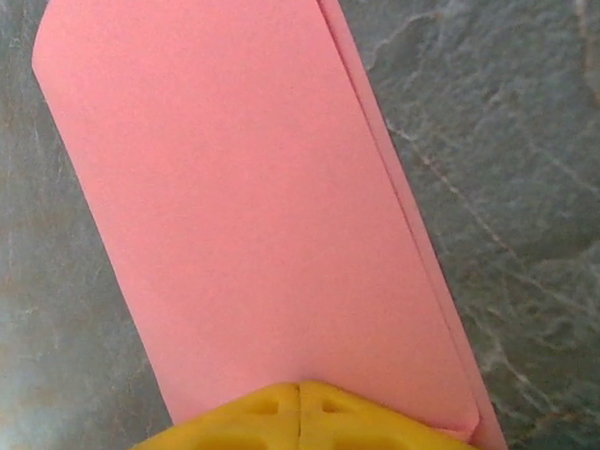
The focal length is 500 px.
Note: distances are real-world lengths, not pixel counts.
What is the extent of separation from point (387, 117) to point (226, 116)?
0.035 meters

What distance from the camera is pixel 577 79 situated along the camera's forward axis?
0.159ft

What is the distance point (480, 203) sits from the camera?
59 millimetres

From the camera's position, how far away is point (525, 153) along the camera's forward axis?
5.4cm

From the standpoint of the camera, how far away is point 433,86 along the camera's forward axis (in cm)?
6.0

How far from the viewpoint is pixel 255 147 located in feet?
0.281

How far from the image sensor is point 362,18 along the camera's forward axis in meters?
0.065

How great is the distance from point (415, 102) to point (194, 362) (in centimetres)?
8.8

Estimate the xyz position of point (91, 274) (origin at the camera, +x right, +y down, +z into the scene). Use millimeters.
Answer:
(-68, 16, 162)

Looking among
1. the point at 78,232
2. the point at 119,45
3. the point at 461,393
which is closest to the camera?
the point at 461,393

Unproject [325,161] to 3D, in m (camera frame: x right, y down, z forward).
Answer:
(0.004, -0.010, 0.075)

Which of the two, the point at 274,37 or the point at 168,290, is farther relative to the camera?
the point at 168,290

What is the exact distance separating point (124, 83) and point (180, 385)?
3.05 inches

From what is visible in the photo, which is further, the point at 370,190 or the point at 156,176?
the point at 156,176

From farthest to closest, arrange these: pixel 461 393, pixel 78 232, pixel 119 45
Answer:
pixel 78 232
pixel 119 45
pixel 461 393

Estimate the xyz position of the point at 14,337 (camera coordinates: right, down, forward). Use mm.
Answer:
(-157, 62, 274)

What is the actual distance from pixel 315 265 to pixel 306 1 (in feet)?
0.132

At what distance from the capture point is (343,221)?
76 mm

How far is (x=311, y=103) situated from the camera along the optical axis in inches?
2.92

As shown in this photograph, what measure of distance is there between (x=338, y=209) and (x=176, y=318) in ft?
0.215

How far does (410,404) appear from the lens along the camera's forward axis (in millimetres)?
75

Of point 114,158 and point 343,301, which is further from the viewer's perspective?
point 114,158
